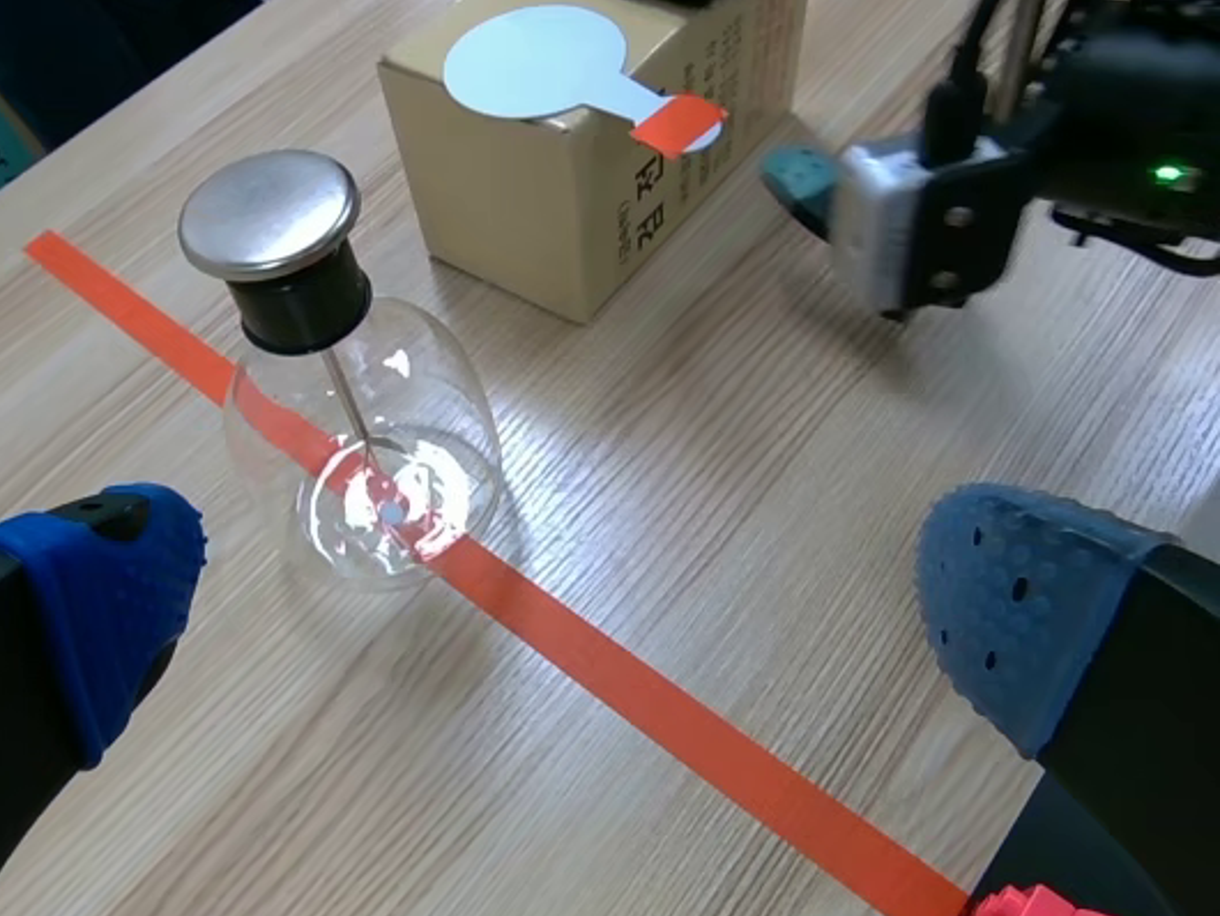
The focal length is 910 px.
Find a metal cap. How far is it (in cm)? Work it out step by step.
Pixel: (270, 212)
Opposite edges: (183, 250), (354, 181)
Apparent span = sqrt((354 - 183)^2 + (250 - 181)^2) = 184 px
Real span: about 4.8 cm
Depth = focal length * real span / apparent span = 910 * 4.8 / 184 = 23.7 cm
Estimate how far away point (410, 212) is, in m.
0.459
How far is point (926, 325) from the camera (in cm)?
37.2
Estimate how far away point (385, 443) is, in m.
0.296
